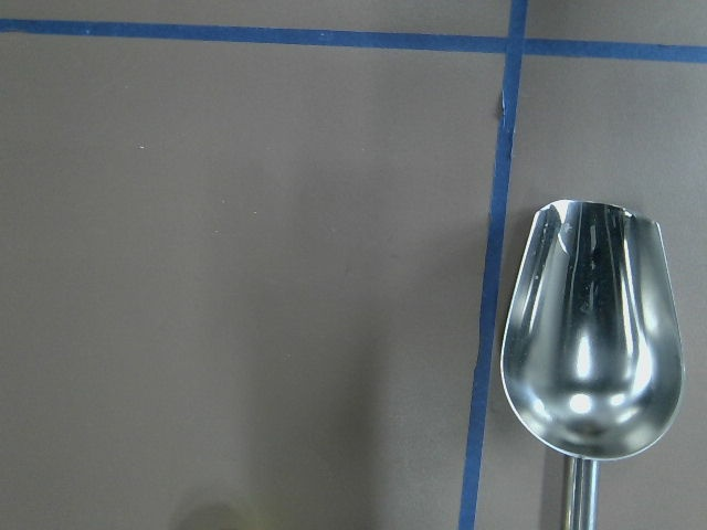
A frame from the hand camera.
the point at <98, 366> depth estimate ... 14.0 inches
measured distance the point at <230, 232> to the point at <61, 19> ... 7.5 inches
camera-to-point at <573, 496> distance ... 12.5 inches
the point at <61, 19> depth value ... 13.9 inches
measured depth of the point at <476, 169> ... 12.7 inches
range to the point at <272, 144> ... 13.3 inches
depth at the point at <155, 65> ... 13.6 inches
range the point at <155, 65> to the point at <272, 144> ... 3.9 inches
